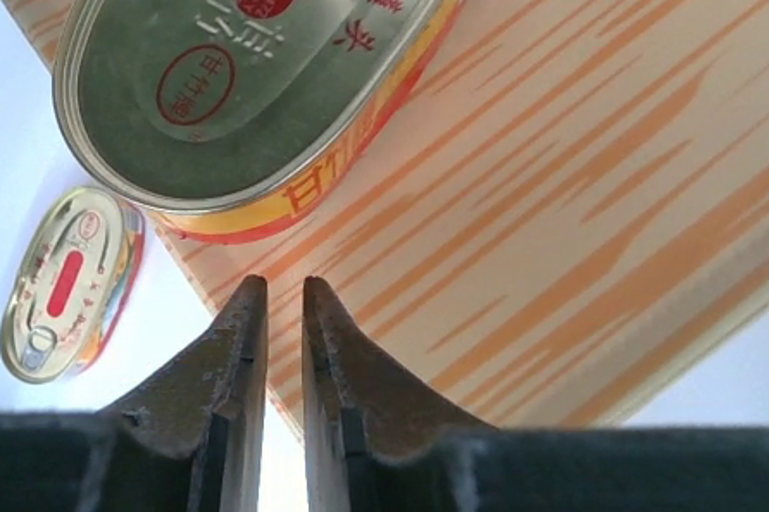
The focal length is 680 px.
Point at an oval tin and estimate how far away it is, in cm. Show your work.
Pixel: (80, 264)
Endpoints: (20, 269), (122, 308)
Apparent span = sqrt((122 - 20)^2 + (308 - 269)^2) = 109 px
True span ≈ 7.8 cm
Distance from the camera = focal length * true span / apparent span = 680 * 7.8 / 109 = 48.7 cm
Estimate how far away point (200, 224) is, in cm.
14.7
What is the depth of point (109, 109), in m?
0.15
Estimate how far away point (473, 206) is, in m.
0.17
